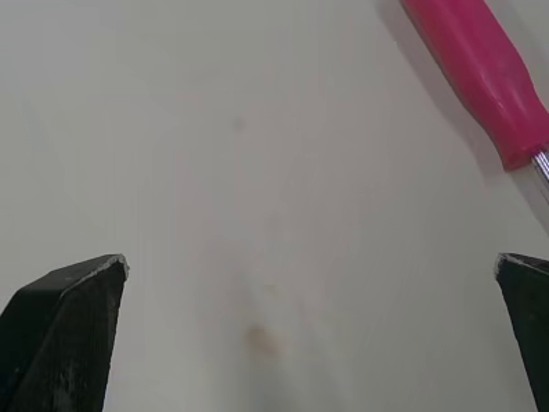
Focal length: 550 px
(1) What's the distance from my viewpoint to the screwdriver @ <492, 79>? In inches, please. Round it. Number only.
Solution: 7
(2) If I'm looking through this camera, how far away is point <202, 411>? In inches, please. Round it. Number only.
Solution: 7
(3) Tell me the depth offset from point <75, 338> to point <450, 18>. In inches, please. Round it. Number only.
Solution: 4
(4) please estimate depth for point <342, 18>
In inches, please. Round it. Number only.
Solution: 8
(5) How far back from the lens is point <473, 67>? In inches, please. Round it. Number only.
Solution: 7
(6) How far into the scene is point <318, 332>, counting from the camera? In inches, please. Round it. Number only.
Solution: 7
